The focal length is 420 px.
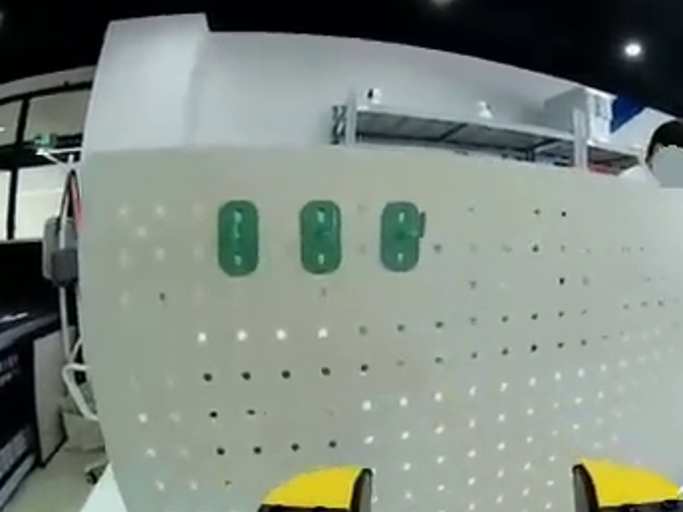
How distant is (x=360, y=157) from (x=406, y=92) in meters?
2.821

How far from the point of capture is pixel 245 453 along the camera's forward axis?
0.257 metres

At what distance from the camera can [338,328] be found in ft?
0.871

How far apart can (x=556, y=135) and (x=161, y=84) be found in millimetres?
2541

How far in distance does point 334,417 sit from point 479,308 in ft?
0.412

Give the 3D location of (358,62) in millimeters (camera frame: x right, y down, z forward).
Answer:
(50, -1364, 2774)

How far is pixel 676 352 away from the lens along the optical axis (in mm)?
314

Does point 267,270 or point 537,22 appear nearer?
point 267,270

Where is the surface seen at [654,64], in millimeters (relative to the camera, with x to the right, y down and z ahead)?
(2680, -1840, 2738)

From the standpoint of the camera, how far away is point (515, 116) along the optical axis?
2.970 metres

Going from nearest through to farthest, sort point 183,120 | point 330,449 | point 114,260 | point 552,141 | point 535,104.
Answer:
1. point 114,260
2. point 330,449
3. point 183,120
4. point 552,141
5. point 535,104

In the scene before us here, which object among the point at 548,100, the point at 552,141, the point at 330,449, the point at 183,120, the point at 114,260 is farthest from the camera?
the point at 548,100

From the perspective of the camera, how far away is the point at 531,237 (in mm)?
284

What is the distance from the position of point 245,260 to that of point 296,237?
35 mm

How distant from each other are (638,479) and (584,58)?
3887 mm

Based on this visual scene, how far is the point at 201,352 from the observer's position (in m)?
0.253

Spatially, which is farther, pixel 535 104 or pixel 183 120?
pixel 535 104

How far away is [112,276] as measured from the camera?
244mm

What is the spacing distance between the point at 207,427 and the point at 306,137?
2.612m

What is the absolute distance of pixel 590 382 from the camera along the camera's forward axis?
0.973 feet

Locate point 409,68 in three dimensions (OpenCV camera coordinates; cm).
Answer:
(43.2, -137.4, 284.1)

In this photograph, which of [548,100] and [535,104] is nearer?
[548,100]

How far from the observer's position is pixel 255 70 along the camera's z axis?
8.705ft
